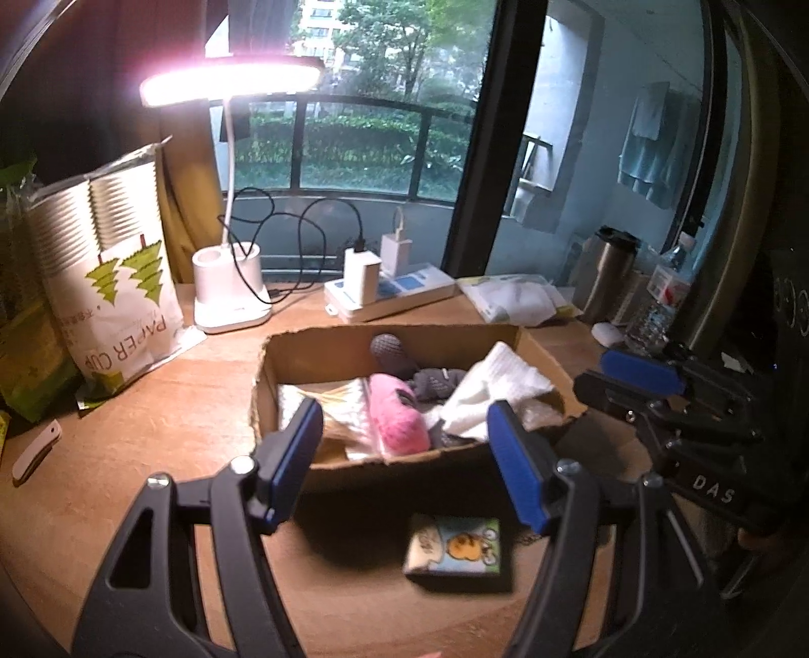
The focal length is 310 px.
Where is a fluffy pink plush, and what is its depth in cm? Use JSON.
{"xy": [392, 401], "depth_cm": 22.7}
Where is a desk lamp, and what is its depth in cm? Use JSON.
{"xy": [231, 300], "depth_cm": 34.5}
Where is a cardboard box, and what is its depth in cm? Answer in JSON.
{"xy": [313, 355], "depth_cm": 27.0}
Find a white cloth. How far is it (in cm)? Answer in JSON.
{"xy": [501, 375], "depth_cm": 26.0}
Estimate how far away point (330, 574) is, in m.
0.16
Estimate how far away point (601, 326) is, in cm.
43.8
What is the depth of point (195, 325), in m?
0.33
